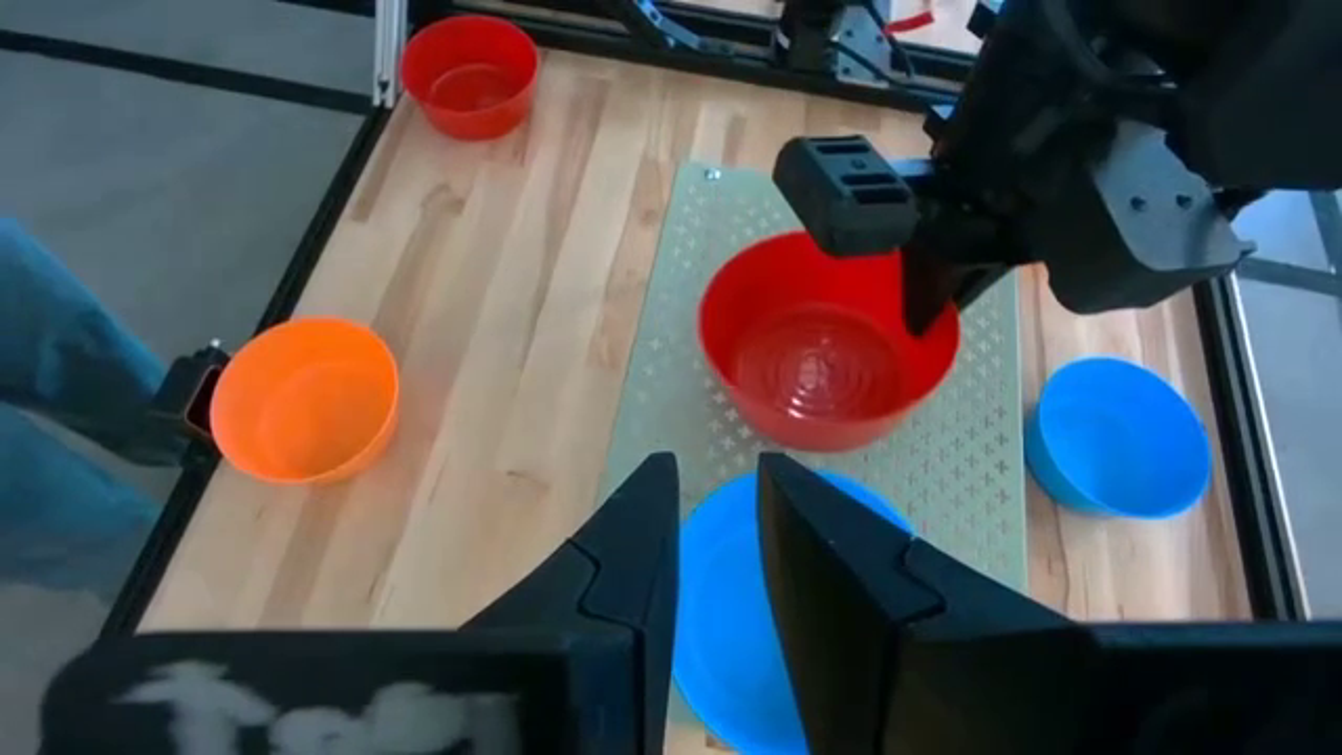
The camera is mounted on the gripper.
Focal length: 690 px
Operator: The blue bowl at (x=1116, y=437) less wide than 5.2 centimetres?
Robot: No
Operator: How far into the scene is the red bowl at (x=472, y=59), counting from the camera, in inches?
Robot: 24.6
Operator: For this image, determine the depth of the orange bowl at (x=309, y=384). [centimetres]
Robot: 49.4
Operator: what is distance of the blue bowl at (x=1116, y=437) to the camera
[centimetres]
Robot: 51.5
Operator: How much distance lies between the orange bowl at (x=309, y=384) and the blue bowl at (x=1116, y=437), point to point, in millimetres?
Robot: 603
